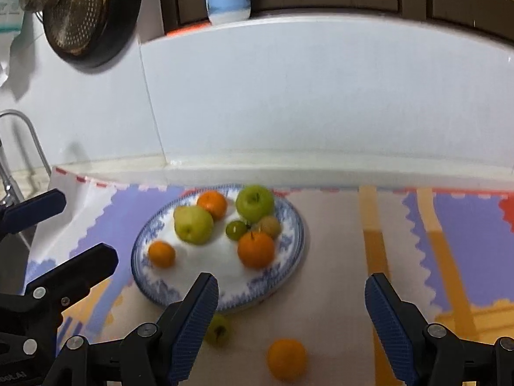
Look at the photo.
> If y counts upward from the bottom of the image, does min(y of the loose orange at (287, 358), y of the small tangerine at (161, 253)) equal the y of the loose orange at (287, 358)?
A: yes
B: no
A
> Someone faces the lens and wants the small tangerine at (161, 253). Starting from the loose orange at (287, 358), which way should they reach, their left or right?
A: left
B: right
B
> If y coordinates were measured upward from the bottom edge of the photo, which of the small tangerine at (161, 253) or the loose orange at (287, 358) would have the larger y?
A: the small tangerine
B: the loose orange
A
